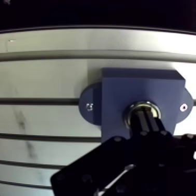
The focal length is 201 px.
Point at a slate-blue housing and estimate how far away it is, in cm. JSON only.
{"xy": [118, 94], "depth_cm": 17.3}
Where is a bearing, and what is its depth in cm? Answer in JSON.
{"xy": [143, 104], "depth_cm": 17.4}
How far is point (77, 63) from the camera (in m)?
0.184
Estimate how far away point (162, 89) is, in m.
0.172
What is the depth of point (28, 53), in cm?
18.1
